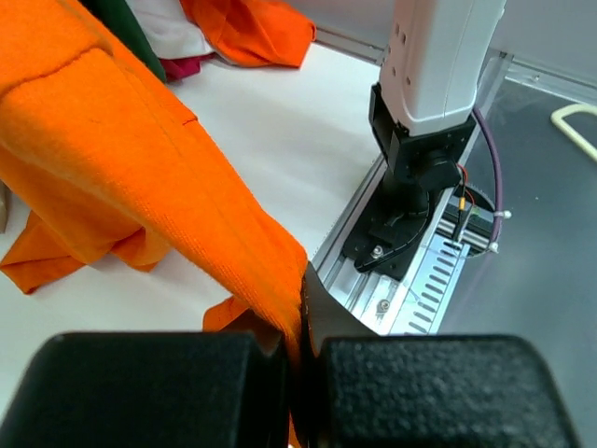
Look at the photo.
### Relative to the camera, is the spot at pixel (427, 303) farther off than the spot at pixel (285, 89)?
no

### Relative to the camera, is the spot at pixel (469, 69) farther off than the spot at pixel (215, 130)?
no

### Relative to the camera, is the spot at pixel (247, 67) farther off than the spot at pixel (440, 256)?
yes

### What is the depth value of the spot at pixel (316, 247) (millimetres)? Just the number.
390

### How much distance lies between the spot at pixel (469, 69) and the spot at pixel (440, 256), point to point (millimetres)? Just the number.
198

